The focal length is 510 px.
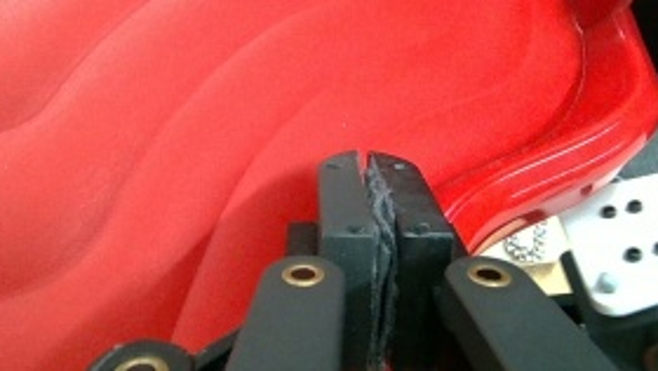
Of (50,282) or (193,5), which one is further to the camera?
(193,5)

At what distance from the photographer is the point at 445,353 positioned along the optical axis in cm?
8.2

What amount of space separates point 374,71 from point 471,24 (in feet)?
0.14

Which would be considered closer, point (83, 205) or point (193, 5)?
point (83, 205)

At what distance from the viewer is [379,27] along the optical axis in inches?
7.21

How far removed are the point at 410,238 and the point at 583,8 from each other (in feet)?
0.51

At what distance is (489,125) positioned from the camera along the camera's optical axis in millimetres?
171

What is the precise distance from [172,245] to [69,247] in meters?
0.03

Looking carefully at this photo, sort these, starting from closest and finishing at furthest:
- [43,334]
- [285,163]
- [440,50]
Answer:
[43,334] → [285,163] → [440,50]

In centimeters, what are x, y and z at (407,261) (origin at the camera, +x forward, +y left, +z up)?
(8.3, -1.3, -1.2)

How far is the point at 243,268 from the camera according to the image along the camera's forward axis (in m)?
0.14

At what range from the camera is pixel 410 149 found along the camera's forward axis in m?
0.17

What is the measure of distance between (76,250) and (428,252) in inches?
4.06

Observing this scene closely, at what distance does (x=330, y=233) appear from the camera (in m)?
0.08

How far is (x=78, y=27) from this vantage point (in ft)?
0.50

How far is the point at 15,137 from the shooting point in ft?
0.46

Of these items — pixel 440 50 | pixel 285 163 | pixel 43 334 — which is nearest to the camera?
pixel 43 334

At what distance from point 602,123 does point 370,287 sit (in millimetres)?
108

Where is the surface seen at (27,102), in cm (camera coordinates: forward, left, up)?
(14.3, 8.7, 2.4)

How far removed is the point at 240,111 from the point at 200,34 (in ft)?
0.10

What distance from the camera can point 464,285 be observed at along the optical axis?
0.07 meters

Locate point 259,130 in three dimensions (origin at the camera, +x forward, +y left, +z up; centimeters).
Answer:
(15.9, 2.2, 1.7)
